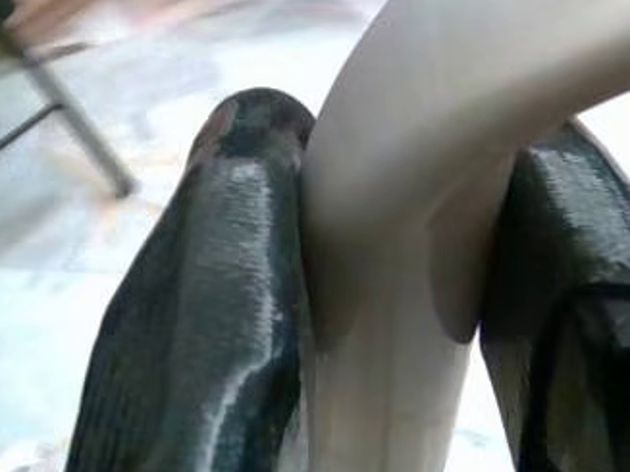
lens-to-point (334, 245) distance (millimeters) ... 72
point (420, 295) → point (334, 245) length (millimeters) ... 10
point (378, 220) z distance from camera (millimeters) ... 67
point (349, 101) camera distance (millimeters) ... 71
